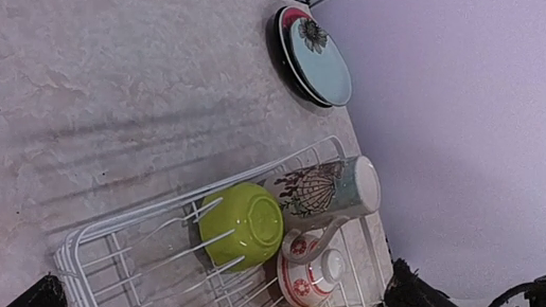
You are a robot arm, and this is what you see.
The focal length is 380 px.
Question: Does the hand show up to the right of the lime-green bowl @ x=248, y=211 in the frame?
Answer: Nope.

Question: which direction does the rack @ x=152, y=301 need to be dragged to reach the lime-green bowl @ x=248, y=211, right or left?
Answer: Right.

Question: To avoid a collision with the tall cream printed mug, should the gripper sidestep left or right?
Answer: Left.

Question: To get to the rack @ x=152, y=301, what vertical direction in the photo does the tall cream printed mug need to move in?
Answer: Down.

Question: The lime-green bowl @ x=248, y=211 won't move. To reach it, does the rack @ x=152, y=301 go up or down in the image?
Answer: Up.

